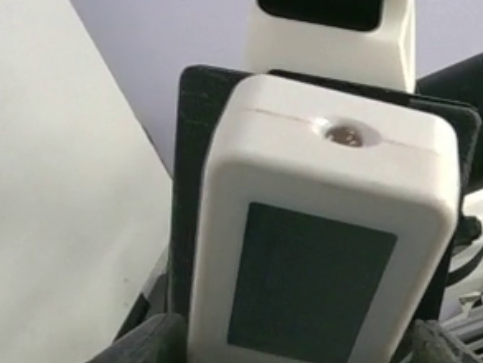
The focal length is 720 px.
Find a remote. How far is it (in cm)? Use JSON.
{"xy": [328, 193], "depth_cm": 10.3}
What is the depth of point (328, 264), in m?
0.11
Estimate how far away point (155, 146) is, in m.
0.81
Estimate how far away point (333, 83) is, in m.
0.23
